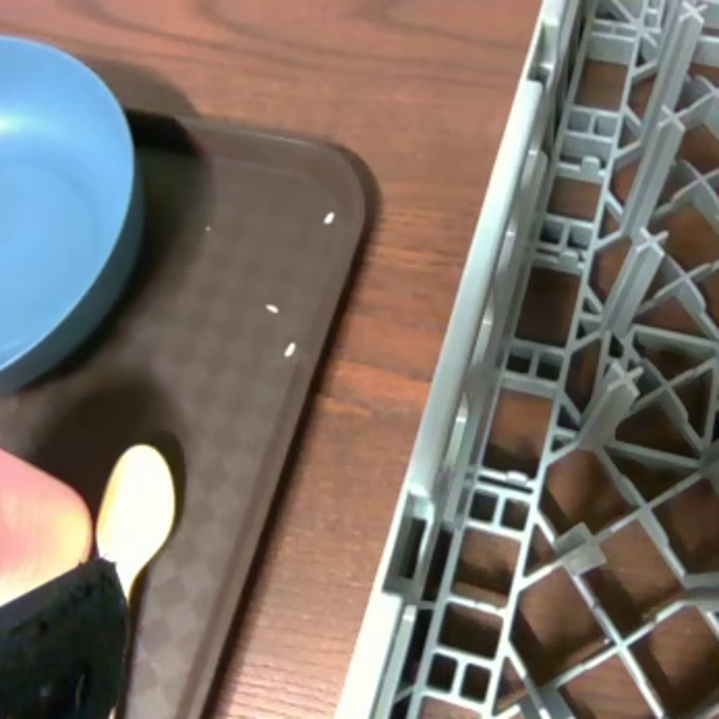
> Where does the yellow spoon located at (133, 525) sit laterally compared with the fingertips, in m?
left 0.137
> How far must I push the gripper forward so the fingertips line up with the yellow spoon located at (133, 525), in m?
0.166
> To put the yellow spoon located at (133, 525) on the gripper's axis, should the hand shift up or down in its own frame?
down
